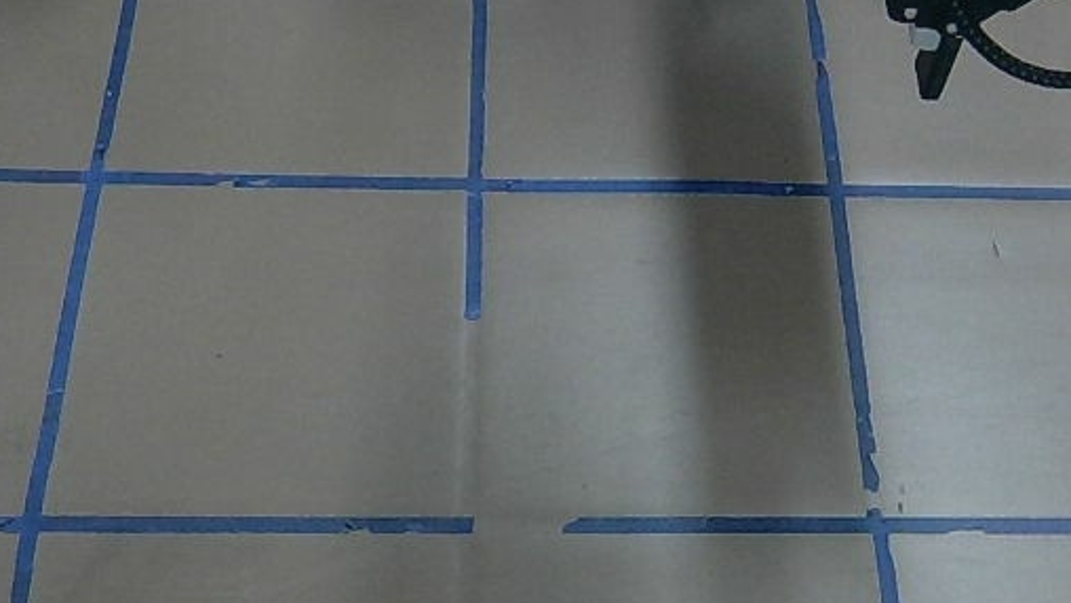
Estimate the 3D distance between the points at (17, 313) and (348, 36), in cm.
29.4
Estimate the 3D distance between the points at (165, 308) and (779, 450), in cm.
38.7
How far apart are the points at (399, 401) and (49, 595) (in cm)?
22.4
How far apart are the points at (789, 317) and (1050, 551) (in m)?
0.21
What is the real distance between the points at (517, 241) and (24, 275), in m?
0.31
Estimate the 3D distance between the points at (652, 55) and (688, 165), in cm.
9.6
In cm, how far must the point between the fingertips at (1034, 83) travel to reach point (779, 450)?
34.1
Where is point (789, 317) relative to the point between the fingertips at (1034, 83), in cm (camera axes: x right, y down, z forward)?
-5.4, 9.8, 33.4
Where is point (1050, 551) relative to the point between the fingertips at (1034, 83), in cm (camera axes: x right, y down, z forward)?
9.0, 23.5, 26.2
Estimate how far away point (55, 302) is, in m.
0.91
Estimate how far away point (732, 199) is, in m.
0.97
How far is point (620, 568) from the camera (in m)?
0.84
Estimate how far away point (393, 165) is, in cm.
97.2
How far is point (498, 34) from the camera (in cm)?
103.1
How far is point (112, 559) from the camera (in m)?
0.83
